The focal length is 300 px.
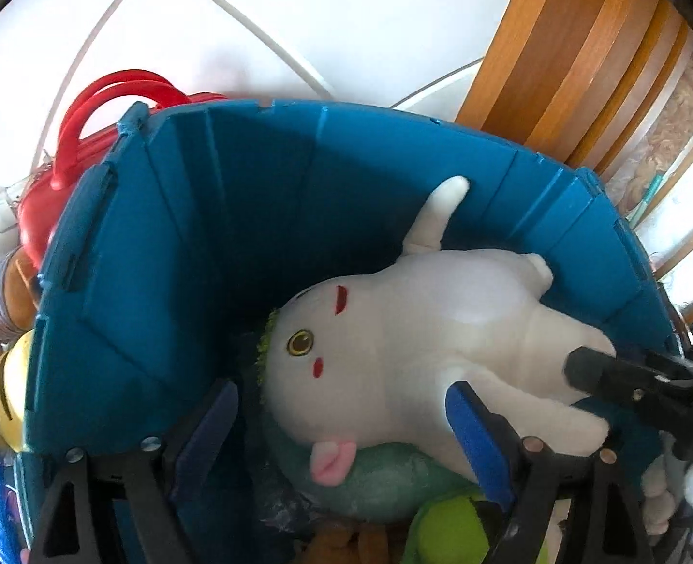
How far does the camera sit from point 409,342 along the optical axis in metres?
0.159

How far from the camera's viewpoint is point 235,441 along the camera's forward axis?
0.223 meters

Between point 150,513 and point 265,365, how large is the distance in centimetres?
14.6

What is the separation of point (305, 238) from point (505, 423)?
218 mm

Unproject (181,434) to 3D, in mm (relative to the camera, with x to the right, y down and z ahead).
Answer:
(-51, 46, 73)

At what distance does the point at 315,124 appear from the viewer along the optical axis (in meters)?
0.176

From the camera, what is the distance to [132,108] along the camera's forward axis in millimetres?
121

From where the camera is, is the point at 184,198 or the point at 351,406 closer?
the point at 351,406

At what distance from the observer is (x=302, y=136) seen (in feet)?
0.596

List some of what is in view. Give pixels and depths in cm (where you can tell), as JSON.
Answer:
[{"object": "blue container", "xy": [169, 241], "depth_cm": 16.3}, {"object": "red bag", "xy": [42, 209]}, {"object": "teal plush", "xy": [387, 478], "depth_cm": 17.9}, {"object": "white plush animal", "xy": [412, 313], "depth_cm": 16.7}]

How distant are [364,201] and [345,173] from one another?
0.033 meters

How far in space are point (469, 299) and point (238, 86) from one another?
15.16 inches

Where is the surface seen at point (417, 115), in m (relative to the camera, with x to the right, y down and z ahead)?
(0.051, -0.121, 0.188)

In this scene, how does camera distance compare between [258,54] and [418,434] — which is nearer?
[418,434]

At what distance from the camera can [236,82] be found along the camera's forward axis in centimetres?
31.5

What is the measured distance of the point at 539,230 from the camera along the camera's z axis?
0.280 metres

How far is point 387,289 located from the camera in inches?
7.38

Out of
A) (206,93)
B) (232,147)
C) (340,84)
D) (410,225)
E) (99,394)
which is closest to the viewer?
(99,394)
